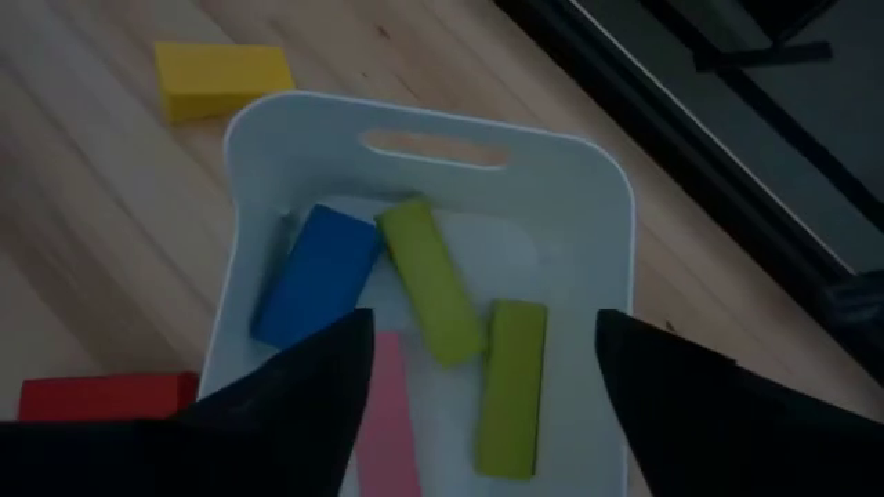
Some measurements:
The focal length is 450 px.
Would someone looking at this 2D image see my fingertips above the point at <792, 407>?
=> Yes.
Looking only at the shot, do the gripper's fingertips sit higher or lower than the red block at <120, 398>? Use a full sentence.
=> In the shot, the gripper's fingertips appear higher than the red block at <120, 398>.
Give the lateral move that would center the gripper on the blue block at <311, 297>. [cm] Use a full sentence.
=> To line the gripper up with the blue block at <311, 297>, it needs to move 7 cm to the left.
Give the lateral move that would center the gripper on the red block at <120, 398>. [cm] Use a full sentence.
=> To line the gripper up with the red block at <120, 398>, it needs to move 14 cm to the left.
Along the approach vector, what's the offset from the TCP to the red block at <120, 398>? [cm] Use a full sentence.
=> Depth-wise, along the approach, the red block at <120, 398> lies in front of the fingers by 5 cm.
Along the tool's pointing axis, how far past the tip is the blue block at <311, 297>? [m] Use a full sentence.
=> The axial distance from the jaws to the blue block at <311, 297> is 0.07 m.
